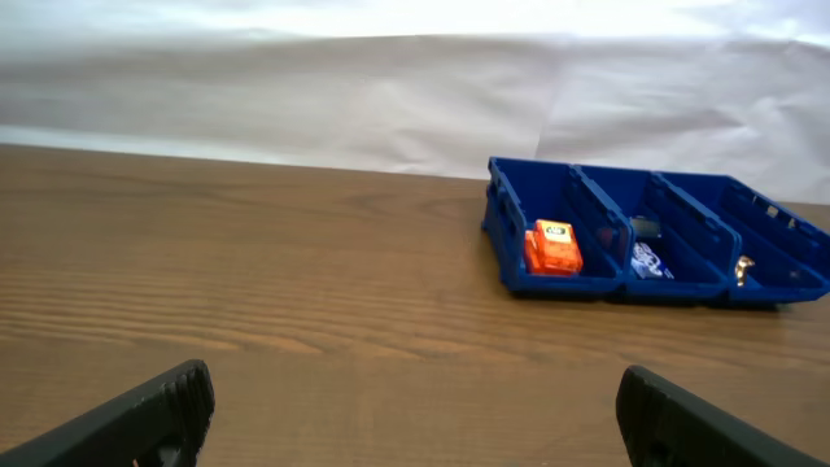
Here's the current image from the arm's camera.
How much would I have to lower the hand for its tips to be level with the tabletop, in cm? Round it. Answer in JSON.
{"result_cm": 17}

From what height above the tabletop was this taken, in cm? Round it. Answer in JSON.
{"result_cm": 25}

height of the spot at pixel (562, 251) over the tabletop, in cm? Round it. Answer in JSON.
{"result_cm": 4}

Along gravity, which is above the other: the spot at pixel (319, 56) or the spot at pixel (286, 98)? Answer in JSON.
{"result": "spot at pixel (319, 56)"}

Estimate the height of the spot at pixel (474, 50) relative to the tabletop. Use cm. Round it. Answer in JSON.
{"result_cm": 18}

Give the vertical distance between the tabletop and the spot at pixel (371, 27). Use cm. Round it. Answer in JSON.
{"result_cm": 19}

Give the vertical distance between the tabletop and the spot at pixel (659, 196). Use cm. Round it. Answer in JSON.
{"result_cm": 7}

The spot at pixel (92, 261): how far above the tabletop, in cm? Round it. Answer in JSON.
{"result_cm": 0}

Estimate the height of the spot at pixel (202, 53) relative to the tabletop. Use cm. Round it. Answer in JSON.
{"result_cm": 14}

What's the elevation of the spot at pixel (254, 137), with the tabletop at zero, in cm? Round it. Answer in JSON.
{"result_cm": 4}

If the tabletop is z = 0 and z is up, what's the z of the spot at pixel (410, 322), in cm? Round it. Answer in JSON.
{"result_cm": 0}

